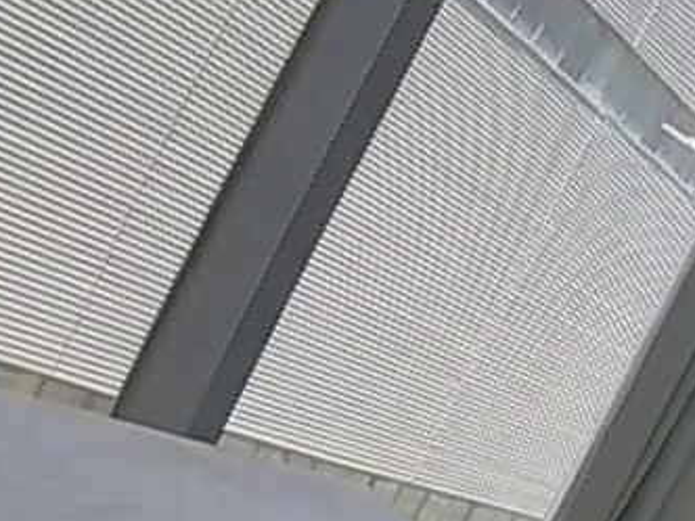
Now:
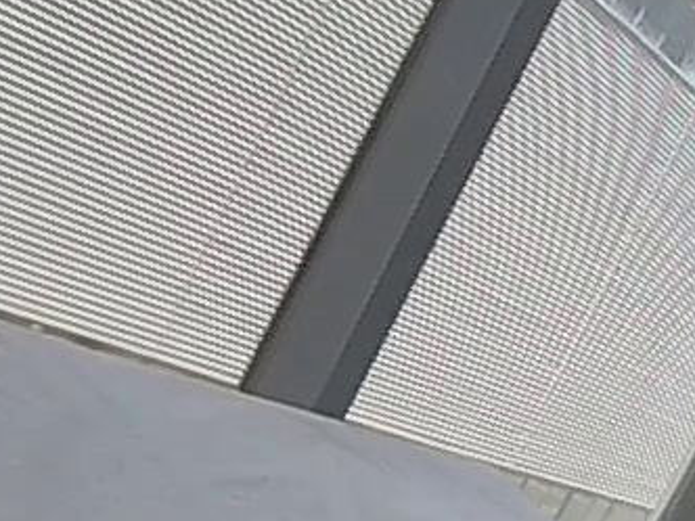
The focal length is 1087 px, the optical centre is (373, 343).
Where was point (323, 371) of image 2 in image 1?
[199, 385]
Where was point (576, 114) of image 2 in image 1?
[469, 126]
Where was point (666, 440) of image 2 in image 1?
[557, 450]
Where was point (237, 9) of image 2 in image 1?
[105, 30]
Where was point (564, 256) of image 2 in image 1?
[439, 276]
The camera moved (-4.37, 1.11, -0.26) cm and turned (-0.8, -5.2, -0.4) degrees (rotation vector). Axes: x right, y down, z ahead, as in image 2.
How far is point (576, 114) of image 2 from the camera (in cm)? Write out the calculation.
In image 1: (469, 126)
Lens distortion: small
Corrected for the turn = (469, 126) rotated by (0.8, 5.2, 0.4) degrees = (572, 108)
Disparity in y = 108 − 114 = -6 px, too small to triangulate
Depth ≈ 169.3 cm
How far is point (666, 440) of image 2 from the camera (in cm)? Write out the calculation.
In image 1: (557, 450)
Lens distortion: small
Corrected for the turn = (557, 450) rotated by (0.8, 5.2, 0.4) degrees = (659, 438)
Disparity in x = 659 − 666 = -7 px, too small to triangulate
Depth ≈ 213.3 cm
